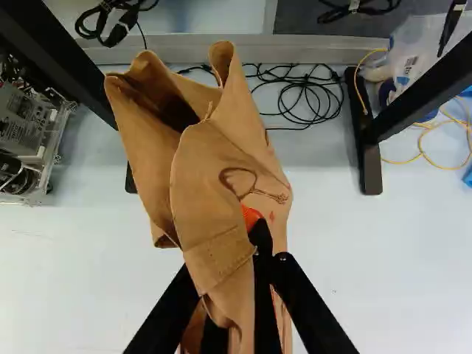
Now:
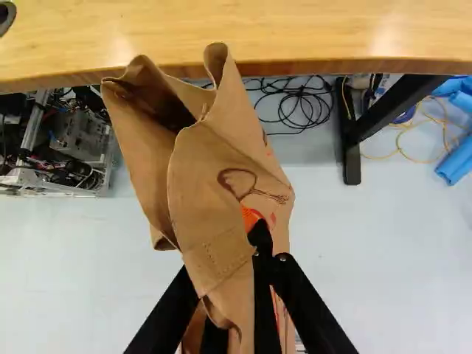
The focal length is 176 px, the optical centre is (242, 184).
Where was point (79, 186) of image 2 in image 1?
[2, 189]
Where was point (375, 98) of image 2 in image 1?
[397, 91]
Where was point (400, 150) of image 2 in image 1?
[423, 153]
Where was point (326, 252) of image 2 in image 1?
[341, 283]
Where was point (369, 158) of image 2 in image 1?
[389, 163]
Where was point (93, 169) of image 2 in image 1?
[24, 166]
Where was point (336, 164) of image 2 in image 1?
[350, 168]
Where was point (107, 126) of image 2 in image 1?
[54, 111]
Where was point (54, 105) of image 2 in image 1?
out of view
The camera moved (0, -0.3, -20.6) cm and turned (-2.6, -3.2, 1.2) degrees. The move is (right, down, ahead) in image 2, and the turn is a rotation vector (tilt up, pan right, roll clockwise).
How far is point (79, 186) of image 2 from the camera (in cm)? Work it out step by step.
Same point in image 1: (2, 189)
Lens distortion: too large to triangulate
Estimated depth ≈ 77.7 cm
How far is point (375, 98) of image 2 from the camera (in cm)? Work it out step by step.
Same point in image 1: (397, 91)
Lens distortion: small
Corrected for the turn = (397, 91) rotated by (2.6, 3.2, -1.2) degrees = (418, 71)
Parallax in x = 418 - 375 = 43 px
Pixels from centre = 418 - 242 = 176 px
Depth = (focal length × move right - pixels from centre × move ahead) / parallax = (176 × 0 - 176 × (-20.6)) / 43 = (0 - (-3625.6)) / 43 = 3625.6 / 43 = 84.3 cm
